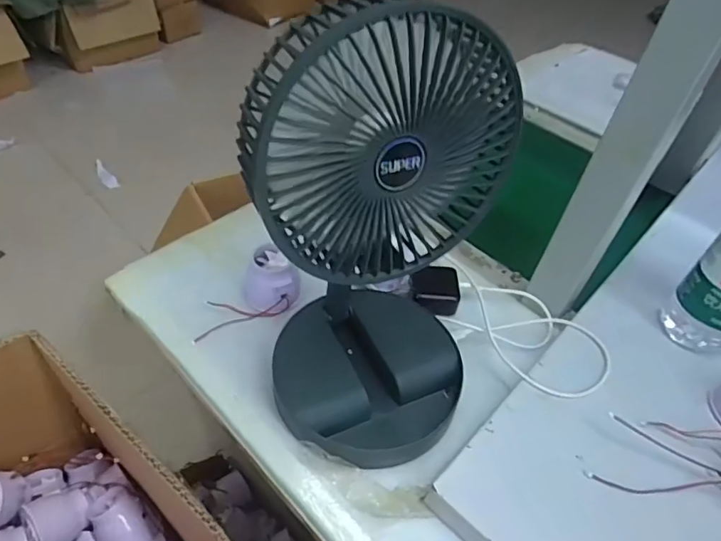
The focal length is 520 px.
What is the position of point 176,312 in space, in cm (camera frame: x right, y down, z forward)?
(-17.7, 4.1, 49.5)

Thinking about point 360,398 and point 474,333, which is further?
point 474,333

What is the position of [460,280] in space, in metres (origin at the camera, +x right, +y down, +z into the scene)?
(0.101, 0.011, 0.531)

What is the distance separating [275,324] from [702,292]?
14.56 inches

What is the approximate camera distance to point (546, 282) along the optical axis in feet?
1.675

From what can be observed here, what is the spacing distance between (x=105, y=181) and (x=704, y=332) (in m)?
1.708

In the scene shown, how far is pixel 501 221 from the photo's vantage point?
0.807 meters

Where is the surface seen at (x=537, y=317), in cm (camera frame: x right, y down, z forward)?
(17.3, 4.7, 51.9)

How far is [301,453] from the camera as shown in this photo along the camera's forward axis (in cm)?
40.9

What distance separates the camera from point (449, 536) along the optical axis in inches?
14.88

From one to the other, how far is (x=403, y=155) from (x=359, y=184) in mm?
29

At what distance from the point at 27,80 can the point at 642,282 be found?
2268mm

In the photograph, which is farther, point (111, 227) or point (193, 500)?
point (111, 227)

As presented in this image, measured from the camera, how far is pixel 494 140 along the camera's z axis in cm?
32.8

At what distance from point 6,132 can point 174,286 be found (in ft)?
5.758

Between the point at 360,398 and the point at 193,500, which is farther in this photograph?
the point at 360,398

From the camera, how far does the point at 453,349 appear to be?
457 millimetres

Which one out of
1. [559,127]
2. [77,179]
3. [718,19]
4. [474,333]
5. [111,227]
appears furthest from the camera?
[77,179]

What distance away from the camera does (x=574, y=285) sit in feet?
1.637

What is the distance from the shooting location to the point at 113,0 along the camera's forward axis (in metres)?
2.025

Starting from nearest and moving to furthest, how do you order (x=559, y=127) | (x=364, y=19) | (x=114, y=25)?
(x=364, y=19) < (x=559, y=127) < (x=114, y=25)

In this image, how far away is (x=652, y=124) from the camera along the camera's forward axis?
0.384 meters

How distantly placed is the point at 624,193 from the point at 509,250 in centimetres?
37.3
